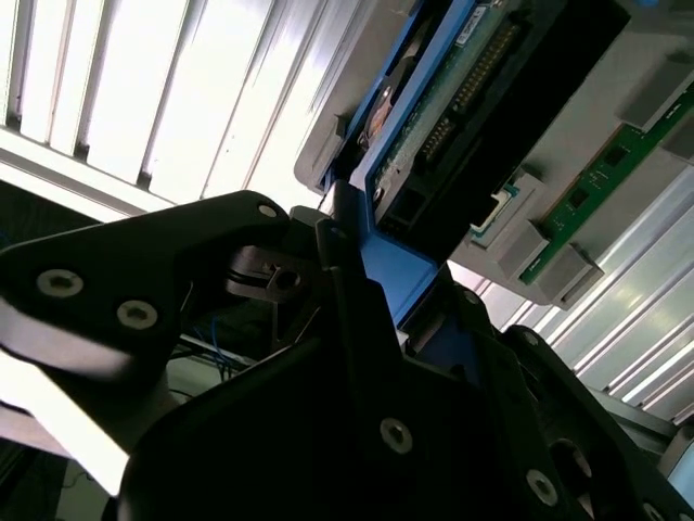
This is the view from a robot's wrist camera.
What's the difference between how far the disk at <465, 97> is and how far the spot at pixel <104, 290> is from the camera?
Roughly 32 millimeters

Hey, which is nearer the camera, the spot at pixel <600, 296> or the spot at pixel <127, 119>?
The spot at pixel <127, 119>

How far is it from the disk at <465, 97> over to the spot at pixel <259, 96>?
Roughly 176 millimeters

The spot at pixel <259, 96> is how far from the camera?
Roughly 247 millimeters

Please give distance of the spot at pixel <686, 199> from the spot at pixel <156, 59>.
Roughly 334 millimeters

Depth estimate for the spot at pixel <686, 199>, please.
Roughly 272 millimeters

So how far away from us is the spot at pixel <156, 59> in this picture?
Roughly 238 millimeters

